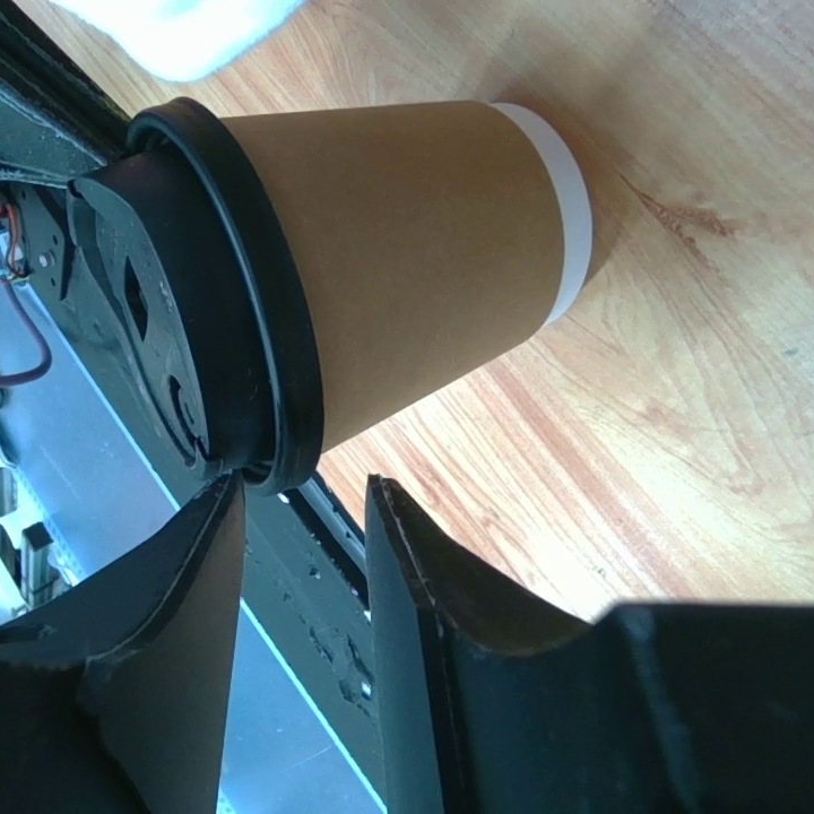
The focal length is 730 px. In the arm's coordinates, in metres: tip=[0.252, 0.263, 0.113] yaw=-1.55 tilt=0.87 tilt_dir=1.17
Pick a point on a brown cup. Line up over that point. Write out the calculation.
Brown cup: pixel (405, 254)
Going straight down, the gripper lands at: (568, 332)
Offset right in the image: about 0.001 m
Offset up in the image: about 0.043 m
Image right, in the arm's axes = (cos(yaw), sin(yaw)) = (cos(-1.55), sin(-1.55)) = (0.021, -1.000)
Image up, in the arm's axes = (-sin(yaw), cos(yaw)) = (1.000, 0.021)
Move = offset right * image right + offset up * image up = 0.001 * (0.021, -1.000) + 0.043 * (1.000, 0.021) = (0.043, 0.000) m
New position = tip + move = (0.252, 0.263) + (0.043, 0.000) = (0.295, 0.263) m
Length of the move = sqrt(0.043^2 + 0.000^2) = 0.043 m
Lined up before the move (within 0.02 m)? 0.043 >= 0.02, so no
